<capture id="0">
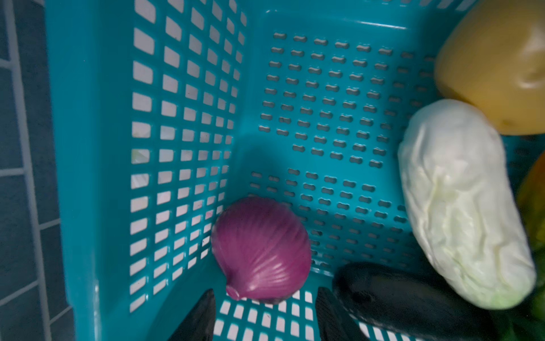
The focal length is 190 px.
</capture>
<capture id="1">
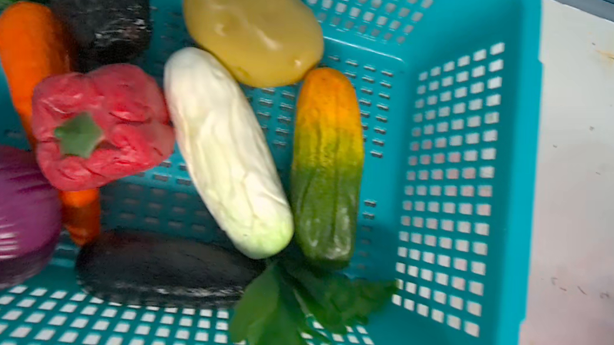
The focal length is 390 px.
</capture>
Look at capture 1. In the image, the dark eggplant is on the left.
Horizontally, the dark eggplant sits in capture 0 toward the right.
